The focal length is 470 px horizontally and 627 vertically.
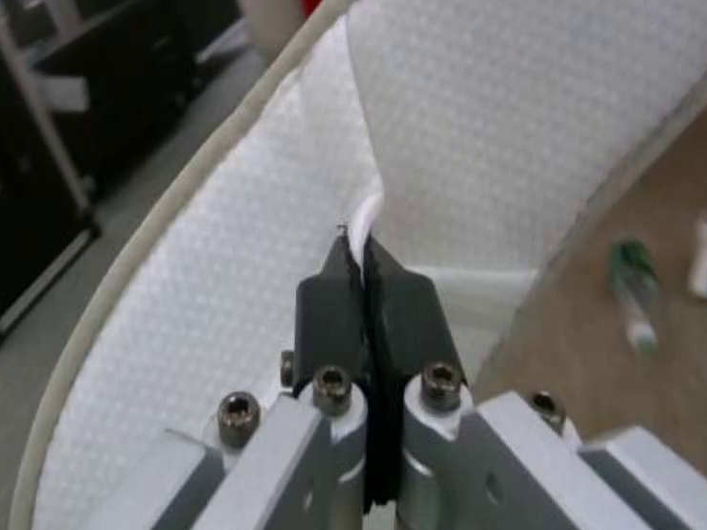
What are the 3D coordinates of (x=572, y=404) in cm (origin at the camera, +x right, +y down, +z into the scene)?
(30.6, 14.8, 66.8)

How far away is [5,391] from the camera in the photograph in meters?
1.152

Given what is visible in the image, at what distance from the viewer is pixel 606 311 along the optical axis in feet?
2.477

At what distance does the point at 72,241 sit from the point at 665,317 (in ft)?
5.374

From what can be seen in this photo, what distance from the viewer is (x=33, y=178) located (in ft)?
4.535

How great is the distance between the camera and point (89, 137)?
168.7 cm

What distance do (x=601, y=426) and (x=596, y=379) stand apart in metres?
0.064

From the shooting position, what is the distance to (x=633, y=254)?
2.480 feet

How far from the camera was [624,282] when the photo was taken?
29.63 inches

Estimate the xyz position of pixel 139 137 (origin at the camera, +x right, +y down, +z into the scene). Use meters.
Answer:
(-0.941, -0.420, 1.935)

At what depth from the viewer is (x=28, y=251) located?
136.8 centimetres

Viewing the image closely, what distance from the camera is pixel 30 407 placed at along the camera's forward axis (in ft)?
3.532

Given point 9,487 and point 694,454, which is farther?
point 9,487

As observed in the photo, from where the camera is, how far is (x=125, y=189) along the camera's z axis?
1853mm

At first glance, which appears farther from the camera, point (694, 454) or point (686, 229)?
point (686, 229)

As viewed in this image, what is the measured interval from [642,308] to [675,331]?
0.047 meters

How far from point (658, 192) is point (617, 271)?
0.702 ft

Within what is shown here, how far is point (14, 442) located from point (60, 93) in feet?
3.096

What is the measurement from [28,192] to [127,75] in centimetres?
64.5

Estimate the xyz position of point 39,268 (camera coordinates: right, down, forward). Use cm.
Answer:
(-102.3, 0.9, 140.3)
